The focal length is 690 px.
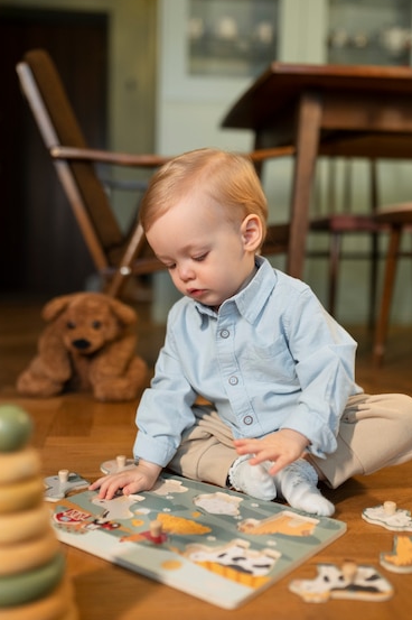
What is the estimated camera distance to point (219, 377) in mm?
1068

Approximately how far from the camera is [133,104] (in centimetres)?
545

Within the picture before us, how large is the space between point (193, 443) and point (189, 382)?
101mm

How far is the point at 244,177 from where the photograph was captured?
1.00 m

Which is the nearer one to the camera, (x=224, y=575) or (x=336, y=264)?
(x=224, y=575)

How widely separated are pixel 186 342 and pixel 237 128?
175 cm

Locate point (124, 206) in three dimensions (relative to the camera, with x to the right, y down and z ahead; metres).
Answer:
(-0.65, -0.82, 5.48)

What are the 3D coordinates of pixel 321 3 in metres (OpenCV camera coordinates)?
(0.56, -1.48, 3.32)

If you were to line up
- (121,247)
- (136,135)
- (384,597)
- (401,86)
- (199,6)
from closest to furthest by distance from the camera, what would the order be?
(384,597)
(401,86)
(121,247)
(199,6)
(136,135)

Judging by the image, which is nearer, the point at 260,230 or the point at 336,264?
the point at 260,230

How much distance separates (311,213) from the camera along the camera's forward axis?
343 cm

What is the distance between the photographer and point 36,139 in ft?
18.1

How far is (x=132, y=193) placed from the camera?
547 centimetres

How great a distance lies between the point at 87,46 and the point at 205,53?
242 cm

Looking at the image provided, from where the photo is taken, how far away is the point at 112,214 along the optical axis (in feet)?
7.33

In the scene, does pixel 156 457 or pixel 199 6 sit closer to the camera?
pixel 156 457

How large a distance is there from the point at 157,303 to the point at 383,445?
2.50 meters

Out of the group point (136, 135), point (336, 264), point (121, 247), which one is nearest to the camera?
point (121, 247)

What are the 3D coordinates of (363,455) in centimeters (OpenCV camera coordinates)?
(24, 22, 104)

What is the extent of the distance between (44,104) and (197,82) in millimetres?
1547

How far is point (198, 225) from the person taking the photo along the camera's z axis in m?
0.96

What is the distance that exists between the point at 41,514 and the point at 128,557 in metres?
0.23

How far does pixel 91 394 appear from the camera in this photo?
1.83m
